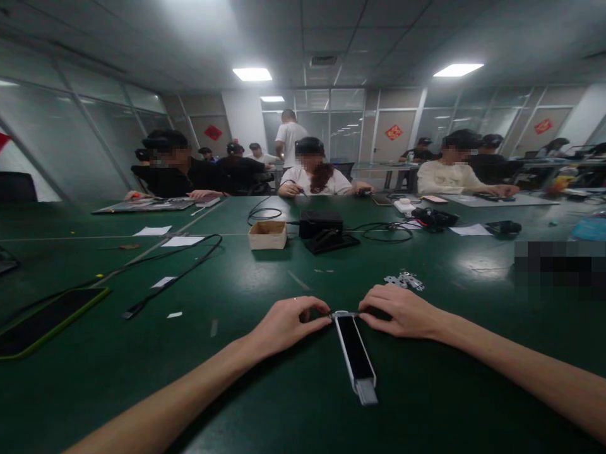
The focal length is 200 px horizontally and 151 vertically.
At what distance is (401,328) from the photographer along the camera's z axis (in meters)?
0.276

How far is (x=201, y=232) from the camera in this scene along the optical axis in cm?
73.6

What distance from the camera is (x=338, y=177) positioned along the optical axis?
1.357m

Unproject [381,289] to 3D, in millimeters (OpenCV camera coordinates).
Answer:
(132, 139, 325)

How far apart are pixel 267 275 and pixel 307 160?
108.3cm

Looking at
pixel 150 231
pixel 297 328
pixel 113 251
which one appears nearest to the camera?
pixel 297 328

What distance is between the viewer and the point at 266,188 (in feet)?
10.057

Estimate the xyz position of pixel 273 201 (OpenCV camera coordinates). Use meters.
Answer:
(-0.161, -0.184, 1.121)

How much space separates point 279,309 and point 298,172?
128.5 cm

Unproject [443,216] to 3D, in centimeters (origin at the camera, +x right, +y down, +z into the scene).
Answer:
(51.7, -4.9, 71.2)

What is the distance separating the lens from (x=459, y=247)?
56.5cm

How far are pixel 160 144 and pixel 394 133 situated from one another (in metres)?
5.554

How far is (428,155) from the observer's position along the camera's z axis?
361.2 centimetres

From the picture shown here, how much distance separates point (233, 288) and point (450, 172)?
1.650 meters

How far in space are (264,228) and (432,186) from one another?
1173 millimetres

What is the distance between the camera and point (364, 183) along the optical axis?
3.887 feet

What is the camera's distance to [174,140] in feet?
4.147

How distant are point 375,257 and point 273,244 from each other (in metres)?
0.288

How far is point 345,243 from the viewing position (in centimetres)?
59.0

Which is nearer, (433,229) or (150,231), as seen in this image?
(433,229)

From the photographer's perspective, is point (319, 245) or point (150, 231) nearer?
point (319, 245)

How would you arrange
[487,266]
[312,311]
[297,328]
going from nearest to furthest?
[297,328] → [312,311] → [487,266]

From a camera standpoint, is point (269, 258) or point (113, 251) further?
point (113, 251)
